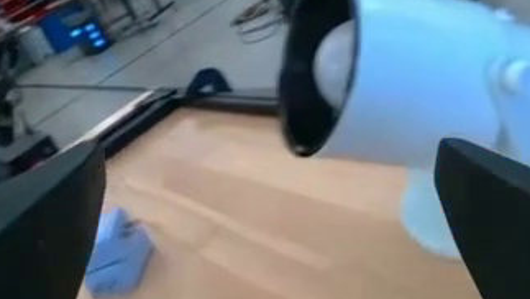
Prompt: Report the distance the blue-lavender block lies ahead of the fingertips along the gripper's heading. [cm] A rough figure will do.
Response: ~27 centimetres

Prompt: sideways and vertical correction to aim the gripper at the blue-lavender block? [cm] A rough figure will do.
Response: 10 centimetres left, 24 centimetres down

